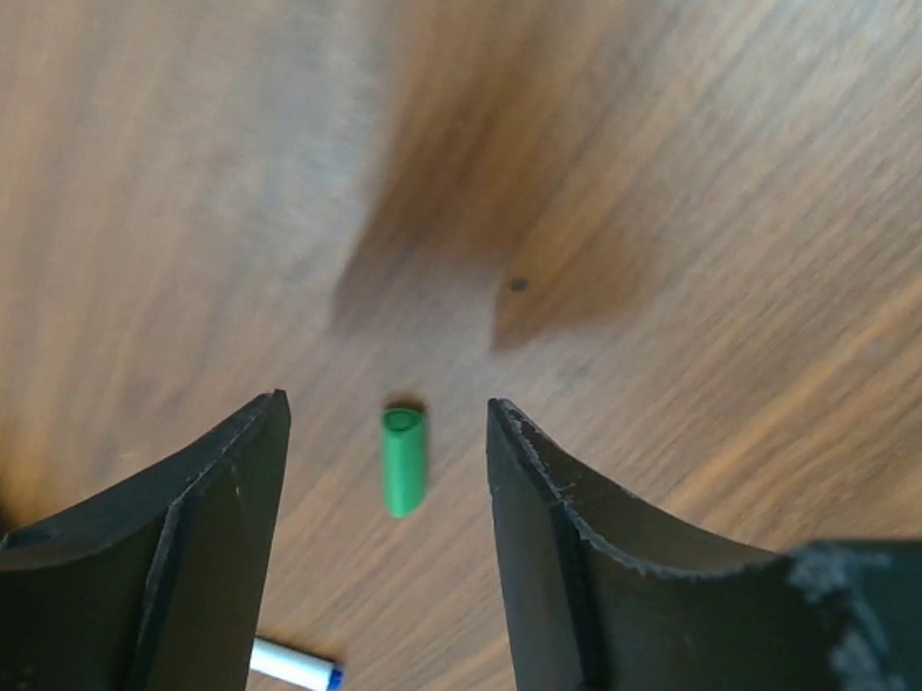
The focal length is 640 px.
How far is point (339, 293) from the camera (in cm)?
16.1
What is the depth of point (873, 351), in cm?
14.4
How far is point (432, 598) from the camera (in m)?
0.216
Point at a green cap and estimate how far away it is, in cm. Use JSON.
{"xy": [404, 463], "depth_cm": 17.5}
